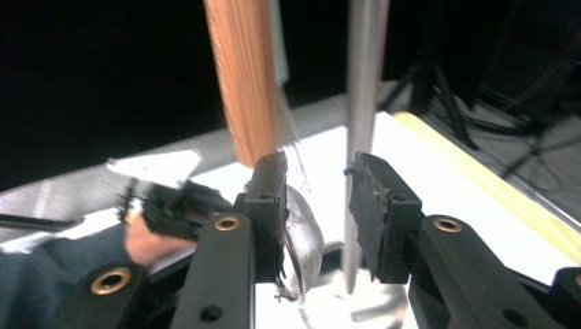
> Where along the depth axis is the spot at pixel x=71, y=61, counting from the camera? [millimeters] A rough figure will do. Write numbers in words.
One thousand eleven millimetres
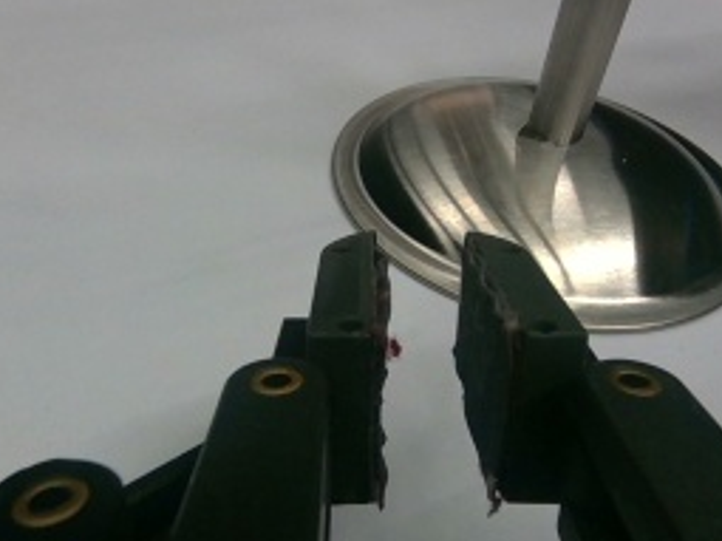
> Where along the depth axis is the spot at pixel x=12, y=55, counting from the camera? [millimeters] A rough figure will do. Write numbers in words.
Two hundred sixty-five millimetres
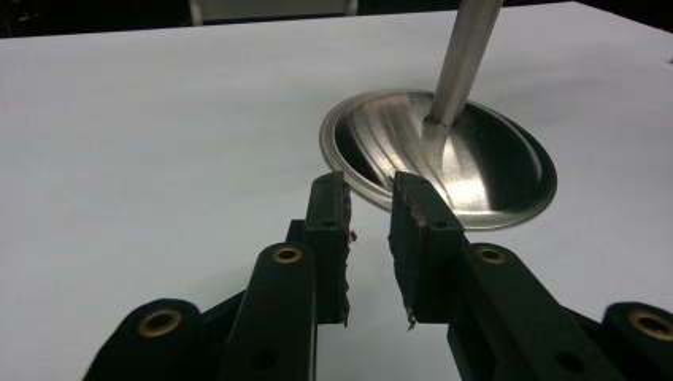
> Where along the depth axis is the spot at pixel x=89, y=69, counting from the camera? [millimeters] A rough figure will do. Write numbers in words.
Two hundred sixty-four millimetres
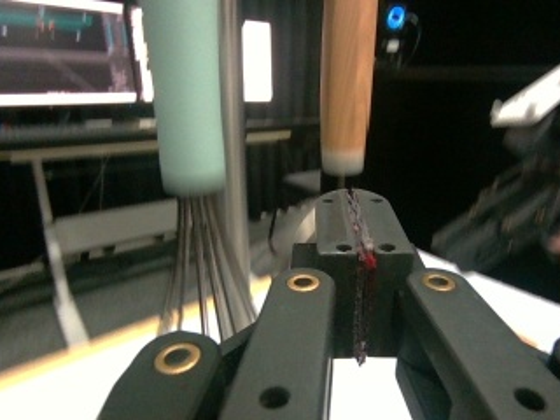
> Where along the depth axis is the spot at pixel x=410, y=210, counting from the camera? [millimeters] A rough figure will do. Write numbers in words.
One thousand four hundred eighty-nine millimetres
